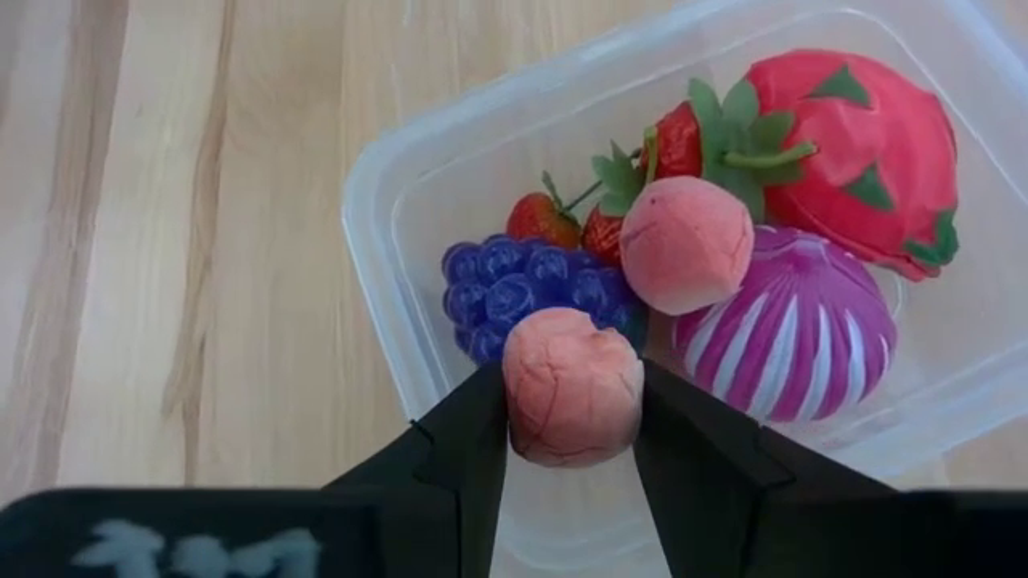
In the real world, how wide is the produce at (572, 366)?
a. 1.2 cm b. 2.3 cm
b
Report the point-to-point distance between the small red strawberry at (680, 159) and the striped magenta fruit at (787, 350).
a. 2.7 cm b. 4.0 cm c. 5.9 cm d. 1.9 cm
c
